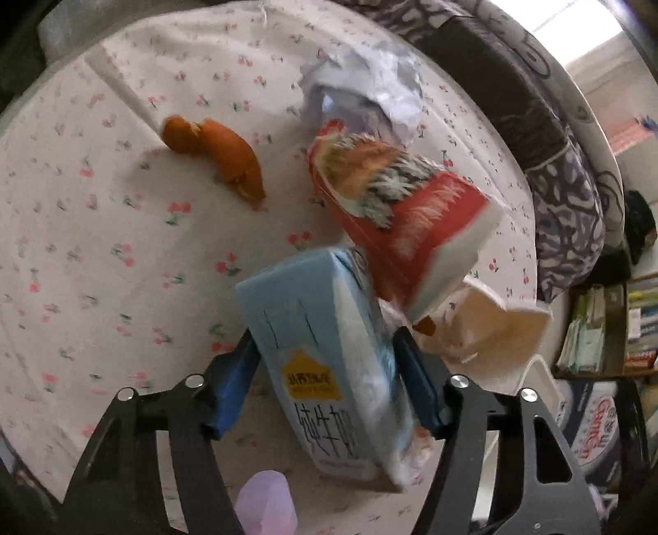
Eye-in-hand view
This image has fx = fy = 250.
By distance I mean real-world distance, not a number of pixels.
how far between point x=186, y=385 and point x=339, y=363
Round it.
About 2 in.

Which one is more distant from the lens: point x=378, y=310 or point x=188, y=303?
Point x=188, y=303.

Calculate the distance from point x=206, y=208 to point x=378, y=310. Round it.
About 4 in.

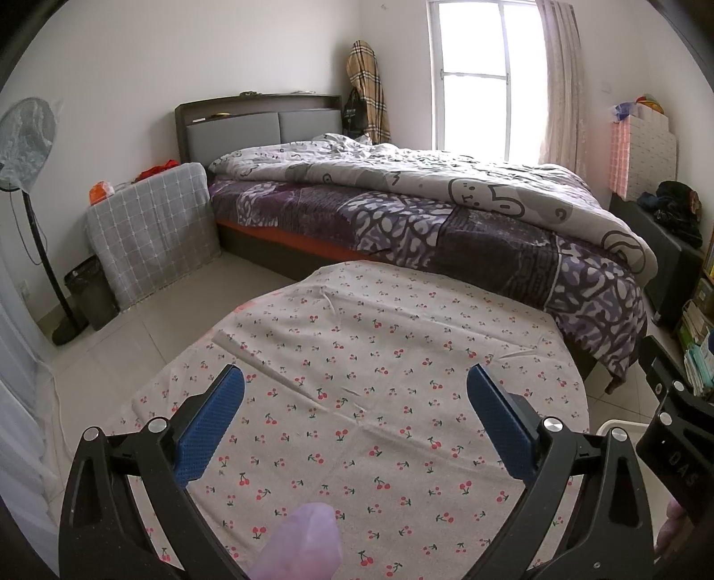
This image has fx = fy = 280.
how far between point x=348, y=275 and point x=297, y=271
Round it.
About 20 in.

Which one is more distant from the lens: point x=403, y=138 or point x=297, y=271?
Point x=403, y=138.

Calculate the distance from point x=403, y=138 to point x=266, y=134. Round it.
About 58 in.

